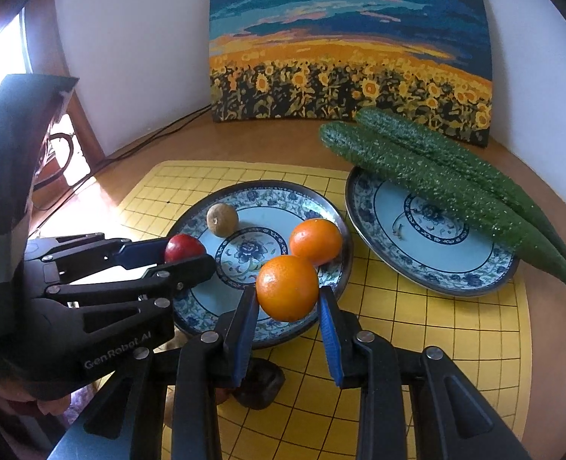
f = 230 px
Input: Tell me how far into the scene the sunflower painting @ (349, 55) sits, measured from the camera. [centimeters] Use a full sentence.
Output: Looking through the camera, the sunflower painting @ (349, 55) is about 26.5 cm away.
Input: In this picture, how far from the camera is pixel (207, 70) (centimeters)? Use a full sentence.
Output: From the viewpoint of this photo, pixel (207, 70) is 38.0 cm away.
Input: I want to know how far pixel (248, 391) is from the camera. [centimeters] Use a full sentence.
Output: Pixel (248, 391) sits 9.4 cm from the camera.
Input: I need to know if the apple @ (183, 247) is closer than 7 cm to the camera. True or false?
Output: False.
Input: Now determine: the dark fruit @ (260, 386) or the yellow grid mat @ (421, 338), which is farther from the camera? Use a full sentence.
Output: Measured from the camera, the farther of the dark fruit @ (260, 386) and the yellow grid mat @ (421, 338) is the yellow grid mat.
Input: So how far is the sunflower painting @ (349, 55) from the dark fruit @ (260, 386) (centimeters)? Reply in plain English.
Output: Straight-line distance, the sunflower painting @ (349, 55) to the dark fruit @ (260, 386): 39.4 cm.
